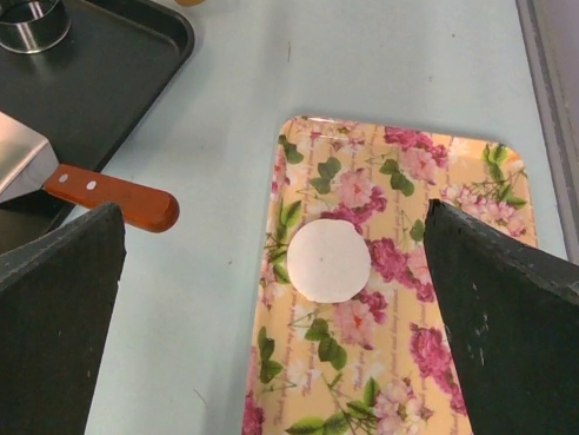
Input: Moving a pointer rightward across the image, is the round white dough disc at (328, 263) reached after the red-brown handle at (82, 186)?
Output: yes
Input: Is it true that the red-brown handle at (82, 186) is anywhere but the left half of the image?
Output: no
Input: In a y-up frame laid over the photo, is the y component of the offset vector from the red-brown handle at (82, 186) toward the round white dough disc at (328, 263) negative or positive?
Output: negative
